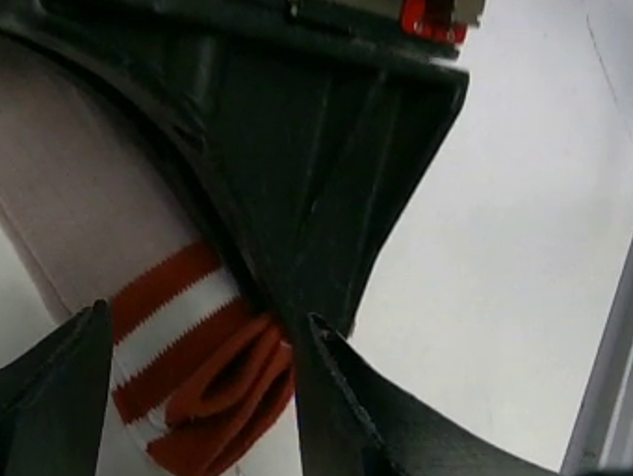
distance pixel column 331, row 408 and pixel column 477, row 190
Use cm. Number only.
22.0
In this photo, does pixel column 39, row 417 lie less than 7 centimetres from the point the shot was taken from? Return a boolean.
False
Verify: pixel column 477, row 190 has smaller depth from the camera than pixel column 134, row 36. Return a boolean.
False
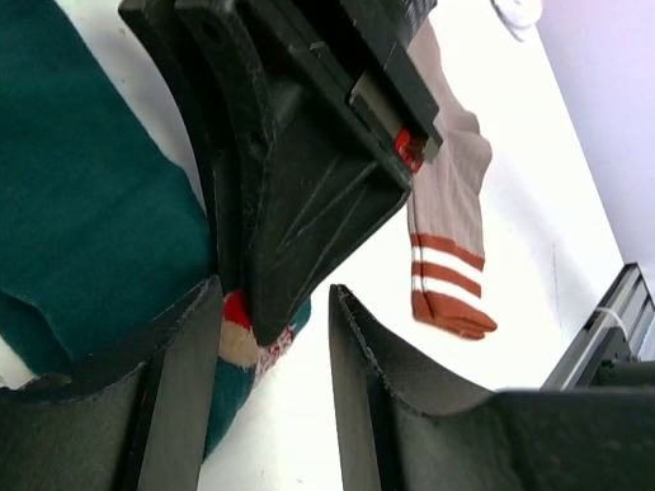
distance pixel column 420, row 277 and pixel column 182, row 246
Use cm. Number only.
16.7
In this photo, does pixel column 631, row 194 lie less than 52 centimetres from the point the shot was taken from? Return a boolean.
False
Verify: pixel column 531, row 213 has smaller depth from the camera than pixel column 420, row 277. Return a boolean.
False
